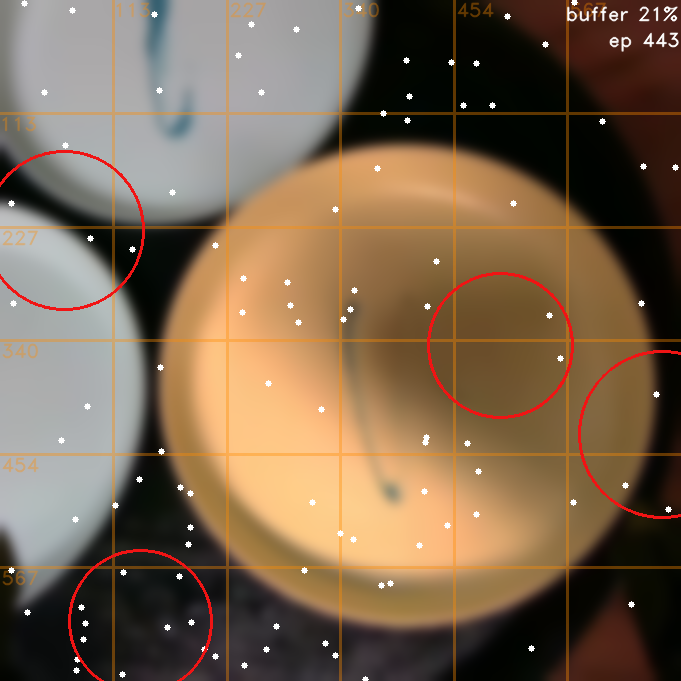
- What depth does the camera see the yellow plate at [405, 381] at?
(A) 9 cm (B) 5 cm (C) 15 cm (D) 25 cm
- D
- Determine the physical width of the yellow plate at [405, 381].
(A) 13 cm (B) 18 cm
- B
